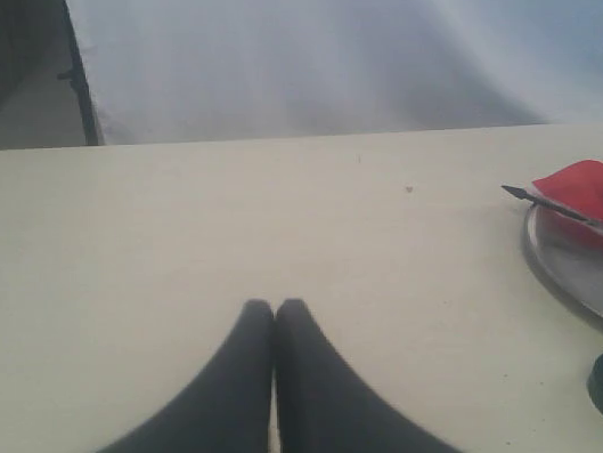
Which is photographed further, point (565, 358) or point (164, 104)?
point (164, 104)

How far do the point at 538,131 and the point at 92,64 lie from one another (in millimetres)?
772

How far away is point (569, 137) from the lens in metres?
0.761

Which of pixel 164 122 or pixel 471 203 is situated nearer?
pixel 471 203

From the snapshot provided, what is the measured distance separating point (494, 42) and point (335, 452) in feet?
3.878

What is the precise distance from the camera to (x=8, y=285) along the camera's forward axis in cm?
45.1

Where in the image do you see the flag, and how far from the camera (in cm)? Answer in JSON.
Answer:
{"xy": [600, 187], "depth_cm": 54.6}

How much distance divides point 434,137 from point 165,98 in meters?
0.557

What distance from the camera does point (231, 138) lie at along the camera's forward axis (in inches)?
44.00

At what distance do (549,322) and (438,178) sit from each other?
242 mm

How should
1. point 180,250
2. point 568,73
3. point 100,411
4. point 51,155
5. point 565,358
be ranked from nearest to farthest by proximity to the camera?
1. point 100,411
2. point 565,358
3. point 180,250
4. point 51,155
5. point 568,73

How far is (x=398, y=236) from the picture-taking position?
1.750ft

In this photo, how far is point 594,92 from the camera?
1215 millimetres

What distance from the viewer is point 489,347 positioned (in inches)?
16.22

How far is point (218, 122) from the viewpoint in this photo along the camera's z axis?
1097mm

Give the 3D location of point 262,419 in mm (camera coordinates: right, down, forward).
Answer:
(-5, 25, 74)

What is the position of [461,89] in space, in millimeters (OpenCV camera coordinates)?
(326, -280, 1156)

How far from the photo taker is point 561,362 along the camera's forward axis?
402 millimetres
